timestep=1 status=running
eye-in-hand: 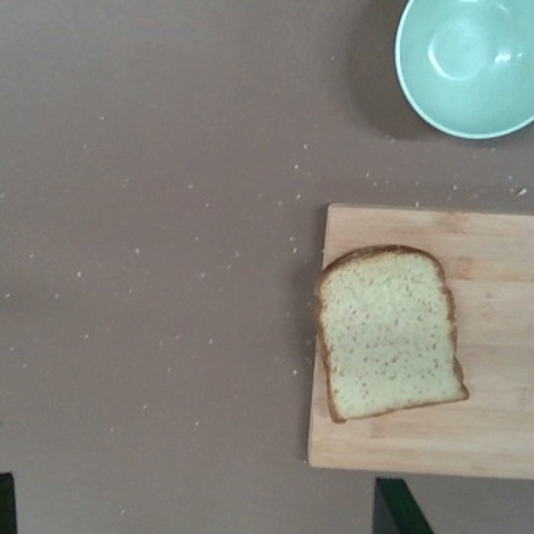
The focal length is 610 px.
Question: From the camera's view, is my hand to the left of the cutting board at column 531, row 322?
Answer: yep

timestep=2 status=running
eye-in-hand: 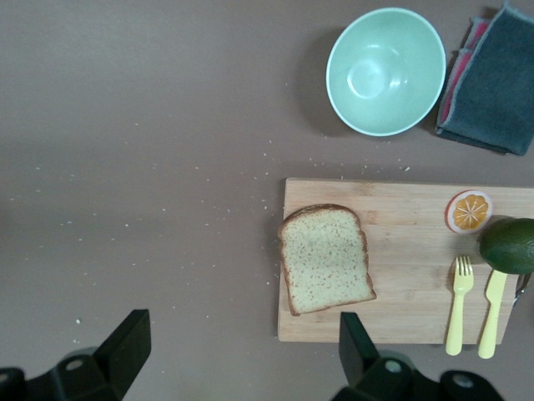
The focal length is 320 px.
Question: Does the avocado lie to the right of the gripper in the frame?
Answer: yep

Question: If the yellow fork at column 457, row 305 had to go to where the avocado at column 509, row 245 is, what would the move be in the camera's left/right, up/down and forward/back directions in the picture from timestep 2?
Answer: right: 1.5 centimeters, up: 9.3 centimeters, back: 7.7 centimeters

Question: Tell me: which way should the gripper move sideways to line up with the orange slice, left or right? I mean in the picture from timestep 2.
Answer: right

